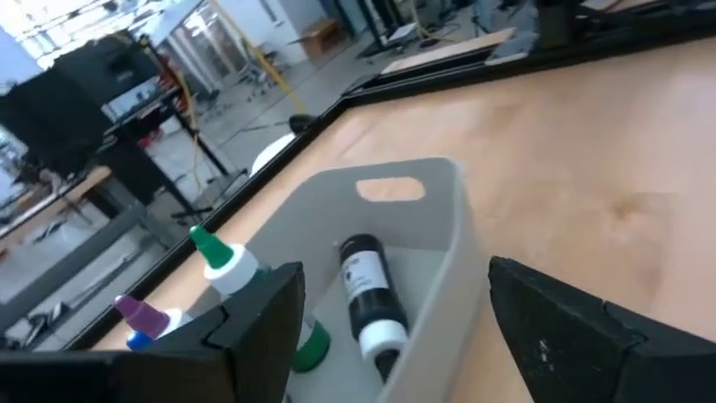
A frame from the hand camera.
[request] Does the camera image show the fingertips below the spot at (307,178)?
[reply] Yes.
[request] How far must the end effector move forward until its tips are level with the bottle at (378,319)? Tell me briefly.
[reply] That'd be 7.7 centimeters.
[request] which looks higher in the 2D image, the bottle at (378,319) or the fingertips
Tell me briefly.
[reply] The fingertips are higher in the 2D image.
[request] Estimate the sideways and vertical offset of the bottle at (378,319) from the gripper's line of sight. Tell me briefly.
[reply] About 0.0 centimeters to the left and 7.8 centimeters down.
